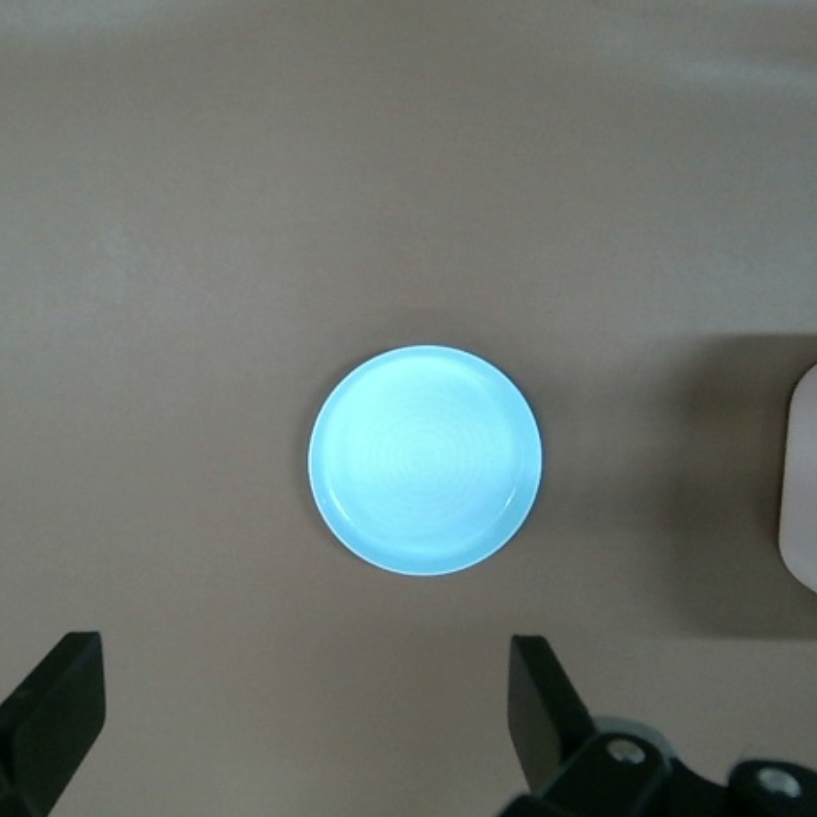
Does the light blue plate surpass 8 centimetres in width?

yes

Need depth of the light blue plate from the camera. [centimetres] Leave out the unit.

56.5

